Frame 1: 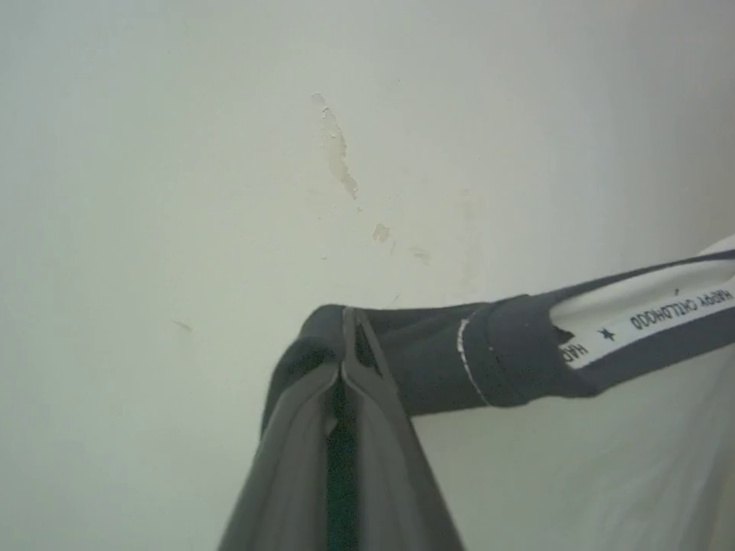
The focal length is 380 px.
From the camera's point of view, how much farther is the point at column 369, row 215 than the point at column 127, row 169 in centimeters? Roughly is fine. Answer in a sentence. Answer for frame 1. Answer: The distance from the camera to the point at column 369, row 215 exceeds that to the point at column 127, row 169 by 6 centimetres.
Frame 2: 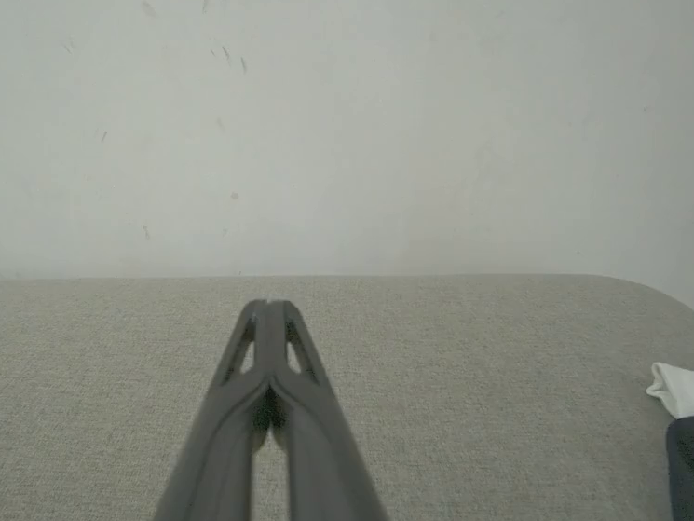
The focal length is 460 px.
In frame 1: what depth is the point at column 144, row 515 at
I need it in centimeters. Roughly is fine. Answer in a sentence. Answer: The picture puts the point at column 144, row 515 at a depth of 28 centimetres.
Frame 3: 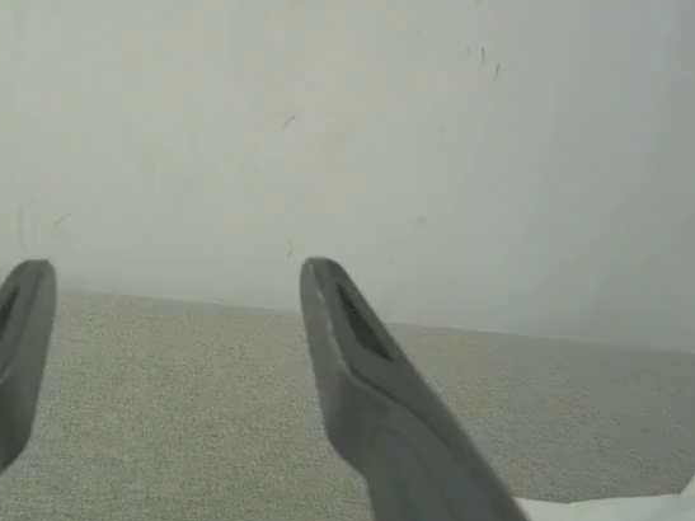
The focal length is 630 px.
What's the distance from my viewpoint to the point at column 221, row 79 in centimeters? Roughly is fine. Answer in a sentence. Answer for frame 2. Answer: The picture puts the point at column 221, row 79 at a depth of 49 centimetres.
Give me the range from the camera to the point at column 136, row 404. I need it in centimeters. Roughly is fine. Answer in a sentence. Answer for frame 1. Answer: Along the camera's viewing axis, the point at column 136, row 404 is 28 centimetres out.
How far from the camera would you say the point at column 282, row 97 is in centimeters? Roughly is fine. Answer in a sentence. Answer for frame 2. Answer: Judging by eye, the point at column 282, row 97 is 51 centimetres from the camera.
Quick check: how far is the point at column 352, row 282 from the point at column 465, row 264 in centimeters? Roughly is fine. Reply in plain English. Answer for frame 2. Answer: Straight-line distance, the point at column 352, row 282 to the point at column 465, row 264: 24 centimetres.
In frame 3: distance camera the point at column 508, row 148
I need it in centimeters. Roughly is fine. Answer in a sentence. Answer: From where the picture was taken, the point at column 508, row 148 is about 64 centimetres away.
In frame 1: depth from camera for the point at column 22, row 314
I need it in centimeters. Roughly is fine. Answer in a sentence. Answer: In camera coordinates, the point at column 22, row 314 has a depth of 26 centimetres.
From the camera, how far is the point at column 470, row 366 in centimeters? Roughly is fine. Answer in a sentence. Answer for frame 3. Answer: The range from the camera to the point at column 470, row 366 is 46 centimetres.
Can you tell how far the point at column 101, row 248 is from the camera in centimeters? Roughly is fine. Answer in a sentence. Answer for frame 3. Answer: The distance from the camera to the point at column 101, row 248 is 57 centimetres.
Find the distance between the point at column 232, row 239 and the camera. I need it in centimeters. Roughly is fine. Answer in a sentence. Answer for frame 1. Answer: The camera is separated from the point at column 232, row 239 by 30 centimetres.
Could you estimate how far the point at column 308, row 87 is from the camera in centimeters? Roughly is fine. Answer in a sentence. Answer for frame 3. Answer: In camera coordinates, the point at column 308, row 87 has a depth of 55 centimetres.
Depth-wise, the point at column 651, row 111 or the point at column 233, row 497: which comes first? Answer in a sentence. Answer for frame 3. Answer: Of the point at column 651, row 111 and the point at column 233, row 497, the shallower in depth is the point at column 233, row 497.
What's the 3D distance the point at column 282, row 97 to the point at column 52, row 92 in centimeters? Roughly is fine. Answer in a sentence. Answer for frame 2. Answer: distance from the point at column 282, row 97 to the point at column 52, row 92 is roughly 27 centimetres
